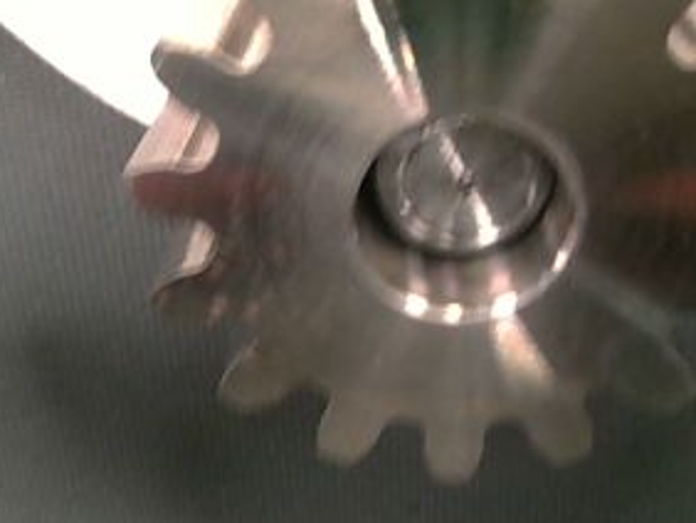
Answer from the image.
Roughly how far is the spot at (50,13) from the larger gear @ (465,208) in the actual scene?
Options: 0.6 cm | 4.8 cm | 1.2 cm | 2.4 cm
4.8 cm

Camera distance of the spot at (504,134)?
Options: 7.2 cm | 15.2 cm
7.2 cm

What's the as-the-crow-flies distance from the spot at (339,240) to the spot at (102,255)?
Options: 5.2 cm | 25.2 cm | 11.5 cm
5.2 cm

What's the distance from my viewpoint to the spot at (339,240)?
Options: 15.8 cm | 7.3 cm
7.3 cm

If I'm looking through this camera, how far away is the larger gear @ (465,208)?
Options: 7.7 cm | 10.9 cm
7.7 cm

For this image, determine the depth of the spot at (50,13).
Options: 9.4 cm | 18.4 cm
9.4 cm

